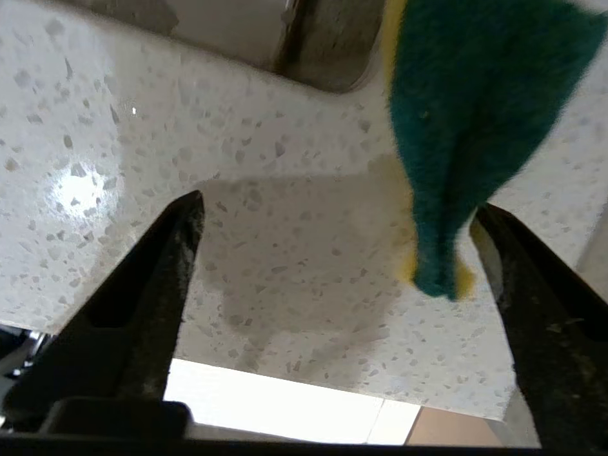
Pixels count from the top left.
Between the counter @ (81,156) and the spot at pixel (581,367), the one that lies farther from the camera is the counter @ (81,156).
Between the spot at pixel (405,194) and the spot at pixel (49,155), the one that lies farther from the camera is the spot at pixel (405,194).
The camera's distance to the spot at pixel (375,191) comes out to 5.6 inches.
